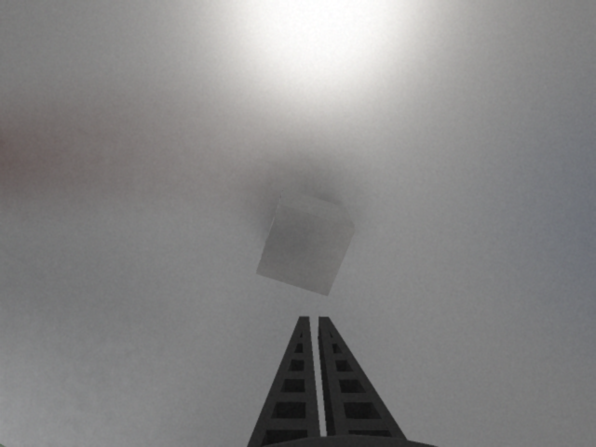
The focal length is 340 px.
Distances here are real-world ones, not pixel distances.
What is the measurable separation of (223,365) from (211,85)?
186 millimetres

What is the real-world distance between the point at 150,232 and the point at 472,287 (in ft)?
0.687

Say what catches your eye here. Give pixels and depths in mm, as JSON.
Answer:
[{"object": "cube", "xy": [306, 242], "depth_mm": 169}]

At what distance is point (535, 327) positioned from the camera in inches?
8.96

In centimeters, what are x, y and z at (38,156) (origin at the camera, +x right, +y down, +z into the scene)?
(-15.2, -3.9, 19.7)

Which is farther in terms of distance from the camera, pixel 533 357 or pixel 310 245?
pixel 533 357

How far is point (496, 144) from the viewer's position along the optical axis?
7.54 inches

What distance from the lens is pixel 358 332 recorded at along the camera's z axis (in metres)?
0.231

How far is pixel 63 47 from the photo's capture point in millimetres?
179

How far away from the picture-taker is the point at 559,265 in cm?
21.4

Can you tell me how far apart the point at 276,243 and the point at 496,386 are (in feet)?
0.663

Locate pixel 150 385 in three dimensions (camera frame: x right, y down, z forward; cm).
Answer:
(-10.8, 11.9, 24.7)

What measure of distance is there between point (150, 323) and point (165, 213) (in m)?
0.081

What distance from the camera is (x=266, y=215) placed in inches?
8.12

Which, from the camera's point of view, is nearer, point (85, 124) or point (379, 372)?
point (85, 124)

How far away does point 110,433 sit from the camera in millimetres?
262

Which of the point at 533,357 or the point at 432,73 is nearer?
the point at 432,73

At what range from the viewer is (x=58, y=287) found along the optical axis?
0.733 ft
